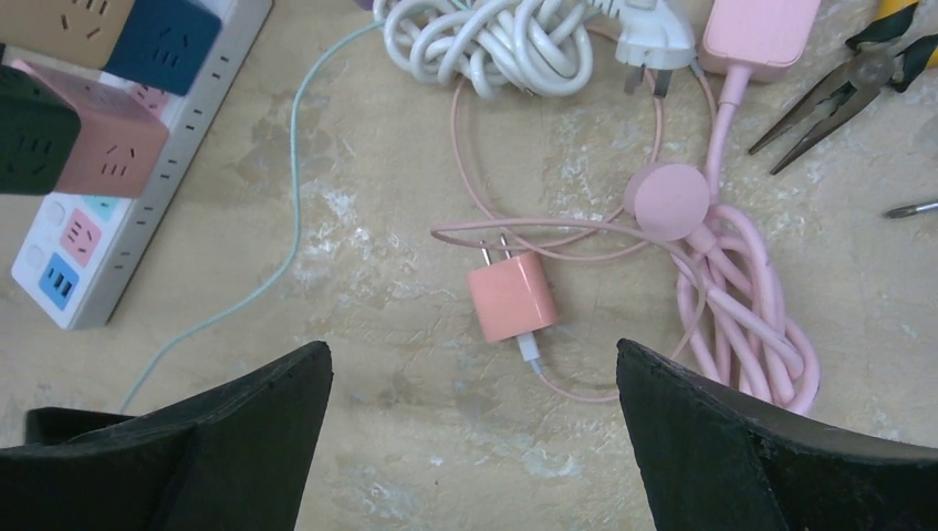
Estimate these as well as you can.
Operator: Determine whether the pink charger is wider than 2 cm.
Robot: yes
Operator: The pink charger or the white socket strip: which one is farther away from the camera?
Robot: the white socket strip
